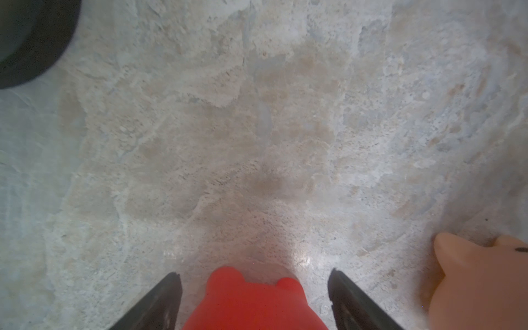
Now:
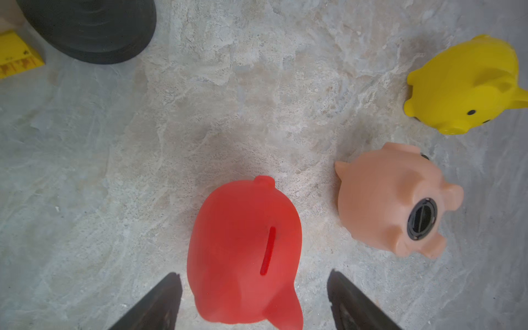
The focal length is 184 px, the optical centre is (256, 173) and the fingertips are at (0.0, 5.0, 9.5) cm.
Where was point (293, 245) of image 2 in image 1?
out of view
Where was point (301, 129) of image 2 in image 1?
[380, 179]
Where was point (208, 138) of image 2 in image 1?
[203, 208]
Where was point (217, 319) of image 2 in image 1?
out of view
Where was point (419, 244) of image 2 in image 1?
out of view
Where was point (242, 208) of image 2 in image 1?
out of view
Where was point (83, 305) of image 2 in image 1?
out of view
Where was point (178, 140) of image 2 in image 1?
[152, 215]
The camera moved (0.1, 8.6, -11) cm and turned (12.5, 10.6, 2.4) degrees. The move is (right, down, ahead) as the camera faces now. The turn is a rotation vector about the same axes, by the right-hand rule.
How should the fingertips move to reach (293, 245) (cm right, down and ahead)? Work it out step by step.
Match in image 1: out of view, so can't triangulate
Depth ≈ 14.5 cm
Right of the camera ≈ 3.0 cm
Down from the camera ≈ 5.3 cm
From the fingertips = (right, down, depth) - fingertips = (3.0, 5.3, 14.5) - (0.0, 5.0, 9.5) = (3.0, 0.3, 5.0) cm
Between the fingers? no
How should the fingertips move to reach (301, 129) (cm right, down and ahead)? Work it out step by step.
Match in image 1: (380, 179)
Lens distortion: small
With the camera's turn undone = (380, 179) rotated by (-12.5, -10.6, -2.4) degrees = (339, 213)
Parallax in y = 213 - 129 = 84 px
Pixels from centre = 213 - 173 = 40 px
Depth = (focal length × move down - pixels from centre × move ahead) / parallax = (184 × 8.6 - 40 × (-11)) / 84 = (1582.4 - (-440)) / 84 = 2022.4 / 84 = 24.1 cm
Right of the camera ≈ 6.0 cm
Down from the camera ≈ -5.3 cm
From the fingertips = (right, down, depth) - fingertips = (6.0, -5.3, 24.1) - (0.0, 5.0, 9.5) = (6.0, -10.3, 14.6) cm
Between the fingers? no
